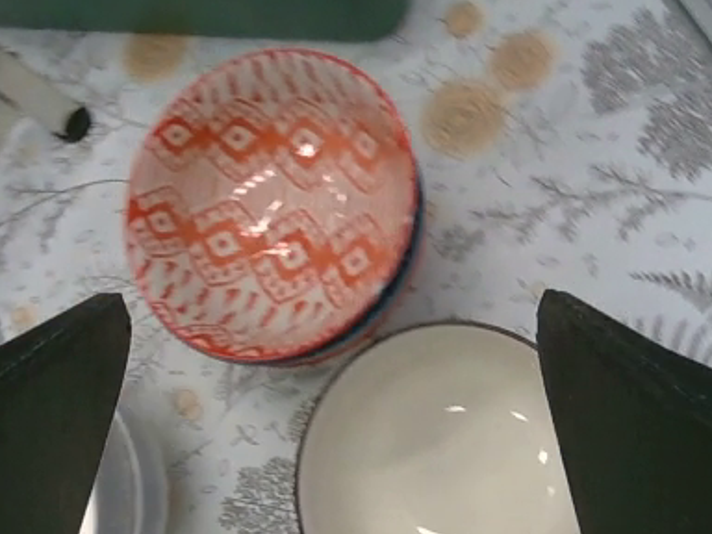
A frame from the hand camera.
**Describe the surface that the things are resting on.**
They rest on a whitish surface printed with grey plants and tan, flower-like shapes.

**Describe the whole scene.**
A stack of bowls with a red-and-white patterned one on top sits beside a plain cream dish with a dark rim. Part of a pale round item shows at the lower left, a green object runs along the top edge, and a pale stick-like object with a dark tip is at the upper left. Two dark gripper fingers reach in from the sides.

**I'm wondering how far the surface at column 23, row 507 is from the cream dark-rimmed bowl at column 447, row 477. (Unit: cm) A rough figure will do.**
around 23 cm

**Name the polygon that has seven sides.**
A heptagon

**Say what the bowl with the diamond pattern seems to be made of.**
It seems to be made of glazed ceramic.

